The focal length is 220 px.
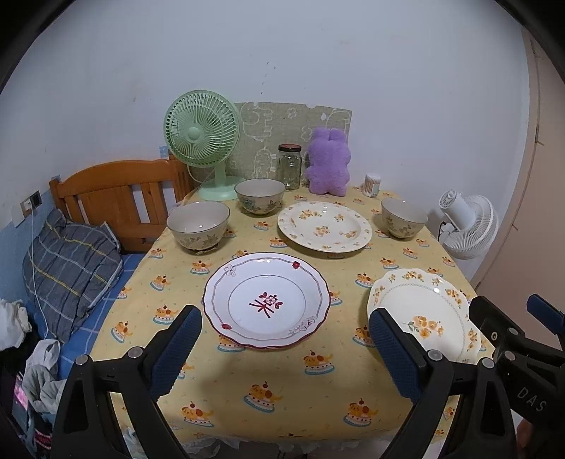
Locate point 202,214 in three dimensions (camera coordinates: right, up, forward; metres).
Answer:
(-0.174, 0.069, 0.436)

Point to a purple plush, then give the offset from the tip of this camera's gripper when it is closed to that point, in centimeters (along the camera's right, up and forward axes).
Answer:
(328, 162), offset (13.4, 28.9, 48.7)

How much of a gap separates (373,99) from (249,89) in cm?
41.6

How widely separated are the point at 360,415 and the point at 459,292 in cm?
27.5

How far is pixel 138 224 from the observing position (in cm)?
82.2

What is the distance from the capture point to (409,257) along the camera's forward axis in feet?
1.403

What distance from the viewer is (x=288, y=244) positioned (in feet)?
1.464

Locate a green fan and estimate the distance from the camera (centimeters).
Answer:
[203,138], 45.4 centimeters

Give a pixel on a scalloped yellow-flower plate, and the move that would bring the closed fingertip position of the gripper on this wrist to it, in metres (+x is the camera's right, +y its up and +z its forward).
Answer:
(422, 314), offset (0.228, -0.078, 0.164)

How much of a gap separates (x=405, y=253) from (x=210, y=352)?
1.421 ft

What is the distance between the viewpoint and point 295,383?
221 mm

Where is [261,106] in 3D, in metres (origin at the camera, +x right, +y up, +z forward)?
(-0.075, 0.456, 0.600)

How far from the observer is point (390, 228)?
18.44 inches

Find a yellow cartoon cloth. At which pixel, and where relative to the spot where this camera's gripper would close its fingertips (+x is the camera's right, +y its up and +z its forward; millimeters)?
(283, 381), offset (-2, -125, 92)

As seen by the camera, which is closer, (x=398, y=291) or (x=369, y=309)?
(x=369, y=309)

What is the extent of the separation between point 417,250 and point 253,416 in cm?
47.3

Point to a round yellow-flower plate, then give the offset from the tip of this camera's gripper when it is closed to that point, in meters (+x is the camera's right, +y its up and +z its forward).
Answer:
(325, 226), offset (0.095, 0.082, 0.372)

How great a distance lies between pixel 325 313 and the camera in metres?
0.269

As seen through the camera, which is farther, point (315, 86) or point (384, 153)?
point (384, 153)

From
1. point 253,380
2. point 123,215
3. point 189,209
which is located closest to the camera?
point 253,380

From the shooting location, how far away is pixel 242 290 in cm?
33.2

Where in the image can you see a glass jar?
[290, 166]

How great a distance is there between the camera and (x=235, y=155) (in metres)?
0.698
